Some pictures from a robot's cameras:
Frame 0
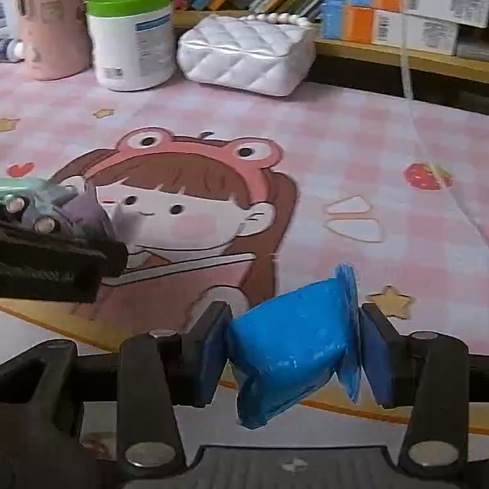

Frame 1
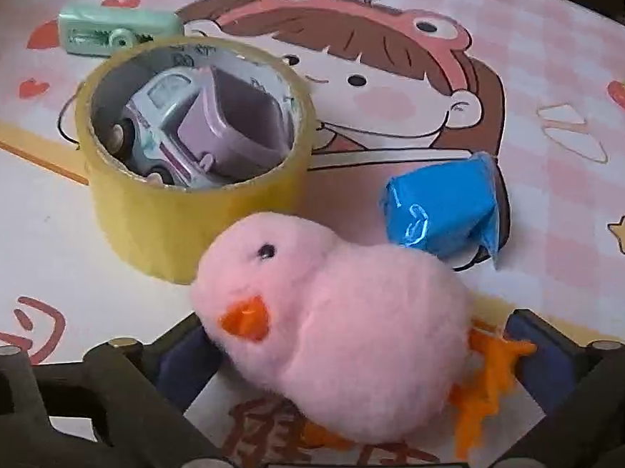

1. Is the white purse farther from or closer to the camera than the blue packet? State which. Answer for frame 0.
farther
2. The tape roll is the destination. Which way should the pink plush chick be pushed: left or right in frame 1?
left
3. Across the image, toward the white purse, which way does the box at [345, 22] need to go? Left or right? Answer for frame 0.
left
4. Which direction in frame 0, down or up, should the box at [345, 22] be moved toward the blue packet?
down
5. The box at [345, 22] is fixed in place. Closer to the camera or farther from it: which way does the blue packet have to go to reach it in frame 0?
farther
